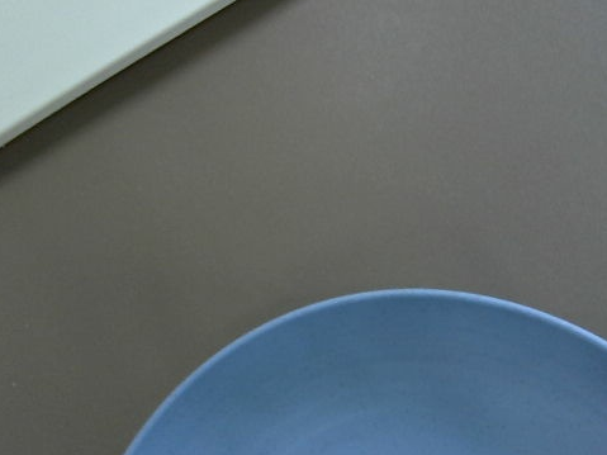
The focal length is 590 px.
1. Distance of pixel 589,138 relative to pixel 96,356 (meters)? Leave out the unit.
0.227
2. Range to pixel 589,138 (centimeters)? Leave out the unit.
23.4
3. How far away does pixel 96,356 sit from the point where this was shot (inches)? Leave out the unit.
10.2
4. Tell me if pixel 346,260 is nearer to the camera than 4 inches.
No
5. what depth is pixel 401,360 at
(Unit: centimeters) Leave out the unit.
20.9
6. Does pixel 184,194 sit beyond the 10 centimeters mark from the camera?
Yes
